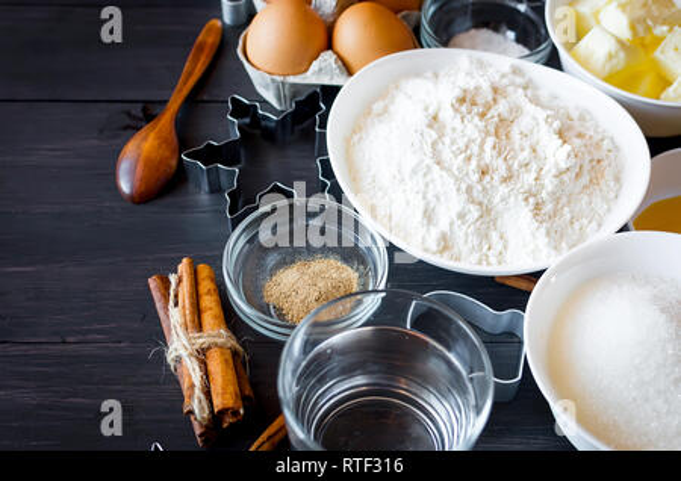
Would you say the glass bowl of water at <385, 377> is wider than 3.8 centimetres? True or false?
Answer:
True.
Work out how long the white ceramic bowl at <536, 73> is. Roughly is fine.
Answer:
About 17 centimetres.
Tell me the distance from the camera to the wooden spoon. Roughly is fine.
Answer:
About 60 centimetres.
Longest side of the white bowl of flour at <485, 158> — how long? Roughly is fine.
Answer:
About 16 centimetres.
